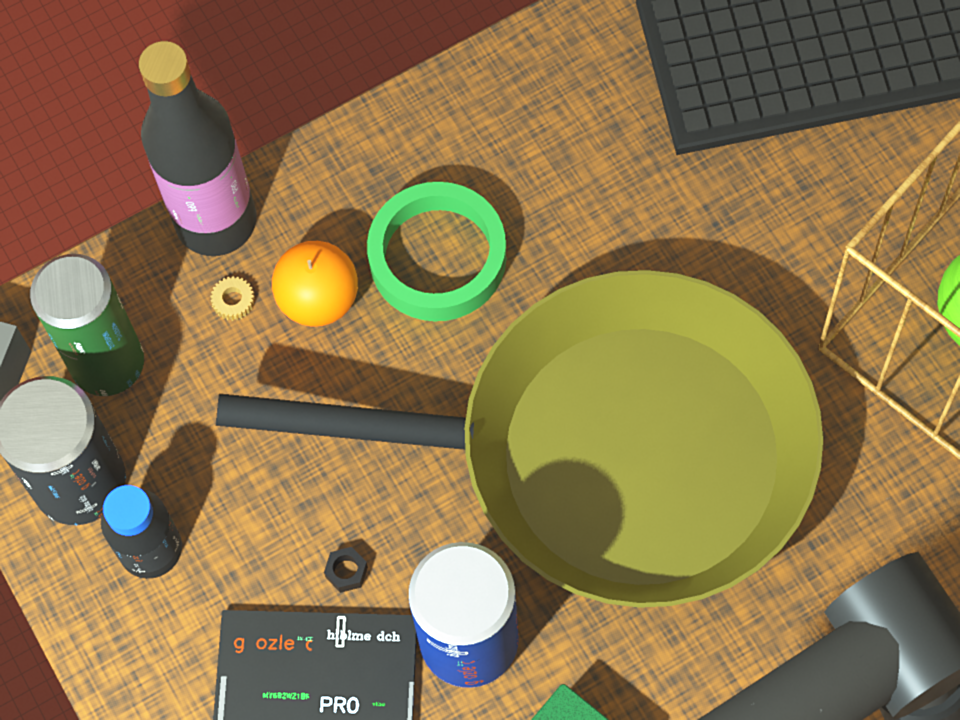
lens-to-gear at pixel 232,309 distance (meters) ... 1.60
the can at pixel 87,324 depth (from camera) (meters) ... 1.47
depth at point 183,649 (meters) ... 1.52
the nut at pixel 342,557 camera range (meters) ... 1.53
